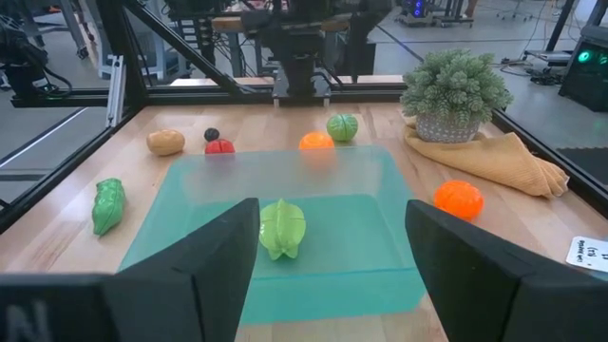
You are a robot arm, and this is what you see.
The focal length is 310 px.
- What's the horizontal offset of the tan cloth at pixel x=495, y=158 from the tool tip in this view? A rough figure will do. Use a full sentence.
- For the fingers to line up with the tan cloth at pixel x=495, y=158, the hand should shift 26 cm to the right.
- From the wrist camera, does the bushy green plant at pixel x=454, y=91 show up left or right of the gripper? Use a full sentence.
- Compared with the jaws, the bushy green plant at pixel x=454, y=91 is off to the right.
- how far is the green fruit at pixel x=343, y=124 in front of gripper along the direction its pointing
A rough figure will do. Use a full sentence.
- In the pointing direction, the distance still to close between the jaws and the green fruit at pixel x=343, y=124 is 40 cm.
- Lateral shift needed to align the end effector with the green fruit at pixel x=343, y=124? A rough figure will do. Use a full sentence.
- The left-right offset of the green fruit at pixel x=343, y=124 with respect to the end effector is 5 cm to the right.
- What is the fingertip distance to the orange at pixel x=459, y=198? A rough figure will do. Reply in plain English.
- Distance from the fingertips to the orange at pixel x=459, y=198: 30 cm.
- Please report the distance between the lens and the tan cloth at pixel x=495, y=158. A rough figure will do. Use a full sentence.
- From where the picture was taken, the tan cloth at pixel x=495, y=158 is about 43 cm away.
